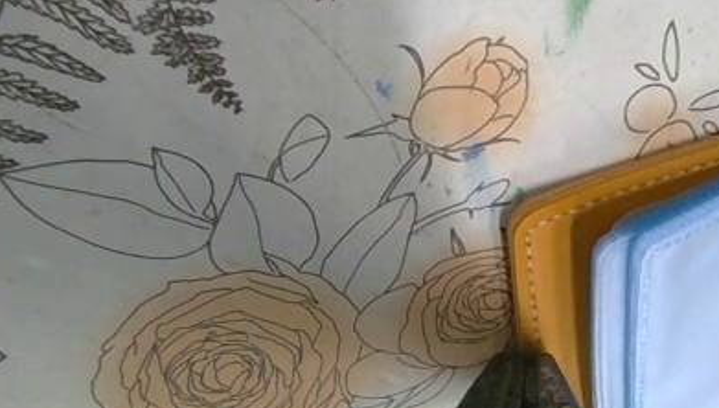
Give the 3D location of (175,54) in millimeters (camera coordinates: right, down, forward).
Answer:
(-21, -18, 103)

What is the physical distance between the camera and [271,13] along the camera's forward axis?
4.07 inches

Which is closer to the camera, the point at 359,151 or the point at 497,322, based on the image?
the point at 359,151

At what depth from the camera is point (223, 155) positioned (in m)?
0.112

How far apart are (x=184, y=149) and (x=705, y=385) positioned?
10.6cm

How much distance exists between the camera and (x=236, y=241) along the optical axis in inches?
4.66

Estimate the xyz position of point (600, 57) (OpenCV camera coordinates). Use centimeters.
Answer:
(3.6, -2.2, 11.7)

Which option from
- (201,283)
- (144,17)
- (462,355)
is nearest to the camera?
(144,17)

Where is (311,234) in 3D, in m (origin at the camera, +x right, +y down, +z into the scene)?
(-0.006, 0.005, 0.121)

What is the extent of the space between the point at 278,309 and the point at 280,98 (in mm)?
35

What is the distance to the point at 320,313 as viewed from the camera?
0.129 meters

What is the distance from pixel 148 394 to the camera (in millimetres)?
128

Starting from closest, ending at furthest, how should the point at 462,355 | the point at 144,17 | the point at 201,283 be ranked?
the point at 144,17, the point at 201,283, the point at 462,355

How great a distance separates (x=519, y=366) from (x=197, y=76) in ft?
0.218

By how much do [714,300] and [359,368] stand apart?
0.217 ft

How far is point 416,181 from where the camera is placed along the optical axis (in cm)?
12.0

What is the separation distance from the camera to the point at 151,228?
0.375 ft

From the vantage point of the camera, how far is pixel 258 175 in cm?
11.4

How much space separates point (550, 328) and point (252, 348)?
51 millimetres

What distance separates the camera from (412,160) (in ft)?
0.389

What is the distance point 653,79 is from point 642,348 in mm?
49

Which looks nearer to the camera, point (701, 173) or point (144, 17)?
point (144, 17)
